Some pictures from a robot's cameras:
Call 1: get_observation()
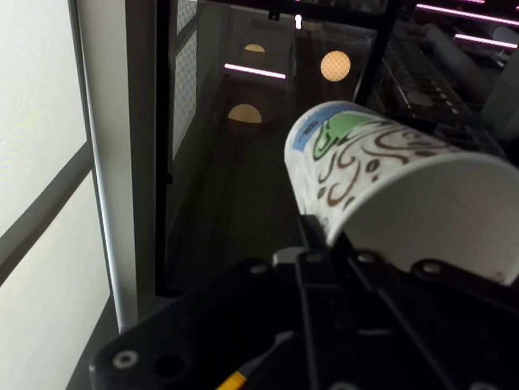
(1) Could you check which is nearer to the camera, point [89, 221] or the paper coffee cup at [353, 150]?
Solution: Between the paper coffee cup at [353, 150] and point [89, 221], the nearer to the camera turns out to be the paper coffee cup at [353, 150].
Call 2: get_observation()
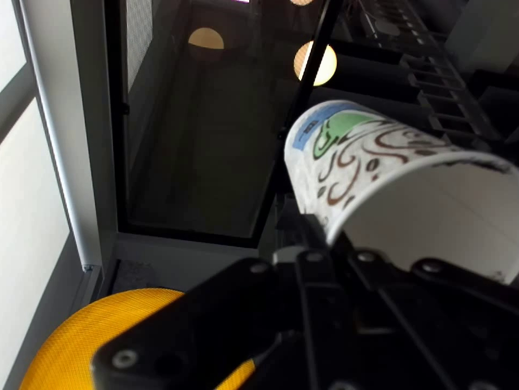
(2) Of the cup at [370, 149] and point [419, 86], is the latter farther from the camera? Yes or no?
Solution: Yes.
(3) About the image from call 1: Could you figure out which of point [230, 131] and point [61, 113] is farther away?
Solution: Given point [230, 131] and point [61, 113], the farther one from the lens is point [230, 131].
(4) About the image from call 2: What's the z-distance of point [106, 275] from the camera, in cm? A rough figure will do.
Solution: From where the picture was taken, point [106, 275] is about 162 cm away.
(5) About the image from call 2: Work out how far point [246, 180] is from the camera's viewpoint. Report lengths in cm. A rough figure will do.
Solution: From the lens, point [246, 180] is about 165 cm away.
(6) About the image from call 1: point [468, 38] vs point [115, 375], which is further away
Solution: For point [468, 38] versus point [115, 375], the deeper object is point [468, 38].
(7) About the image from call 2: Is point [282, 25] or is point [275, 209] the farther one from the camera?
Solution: Of point [282, 25] and point [275, 209], the more distant from the viewpoint is point [275, 209].
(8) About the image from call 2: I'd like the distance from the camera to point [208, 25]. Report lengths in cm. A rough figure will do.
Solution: Point [208, 25] has a depth from the camera of 132 cm.
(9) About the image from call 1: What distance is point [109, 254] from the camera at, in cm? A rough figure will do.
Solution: The distance between the lens and point [109, 254] is 128 cm.
